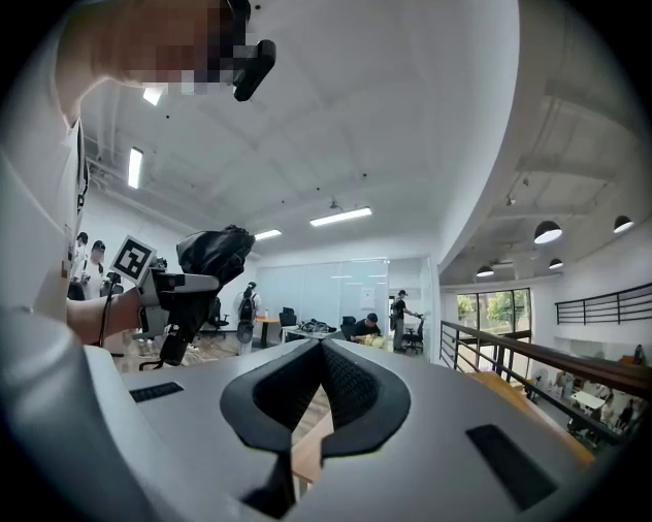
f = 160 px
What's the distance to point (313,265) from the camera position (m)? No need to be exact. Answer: approx. 4.3 m
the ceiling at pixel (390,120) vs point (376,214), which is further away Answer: point (376,214)
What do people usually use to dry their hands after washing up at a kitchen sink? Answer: A towel
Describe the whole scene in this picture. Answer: A fisheye view looks out from a grey gripper with black fingertips into a bright, white-walled indoor workspace on an upper level. Several people are standing or working in the background, and another handheld device with a square black-and-white marker is held up on the left. On the right, a railing overlooks a lower area with tables and large windows.
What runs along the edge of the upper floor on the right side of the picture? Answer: A railing
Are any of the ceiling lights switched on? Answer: Yes, several are.
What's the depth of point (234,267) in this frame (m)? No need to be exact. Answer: approx. 0.3 m
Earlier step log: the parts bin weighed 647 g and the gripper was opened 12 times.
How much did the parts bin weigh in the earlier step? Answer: The parts bin weighed 647 g.
